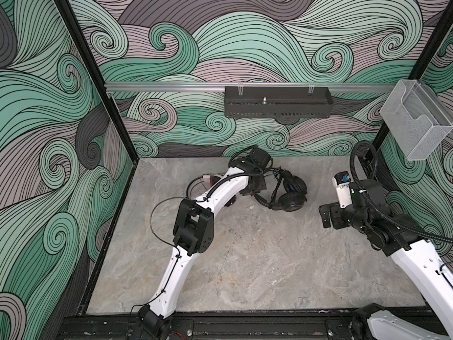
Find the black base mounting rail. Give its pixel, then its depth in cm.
(254, 335), 76.1 cm
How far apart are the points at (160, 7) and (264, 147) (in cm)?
70.7
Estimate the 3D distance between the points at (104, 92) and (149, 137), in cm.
27.8
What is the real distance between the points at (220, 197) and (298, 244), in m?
0.459
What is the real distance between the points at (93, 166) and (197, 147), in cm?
46.9
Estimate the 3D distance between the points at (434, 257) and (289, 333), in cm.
49.8
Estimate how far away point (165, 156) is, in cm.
127.9
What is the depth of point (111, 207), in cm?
107.3
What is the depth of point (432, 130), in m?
0.760
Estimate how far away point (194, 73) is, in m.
0.964
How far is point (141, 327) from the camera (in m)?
0.692
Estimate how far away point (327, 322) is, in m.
0.763
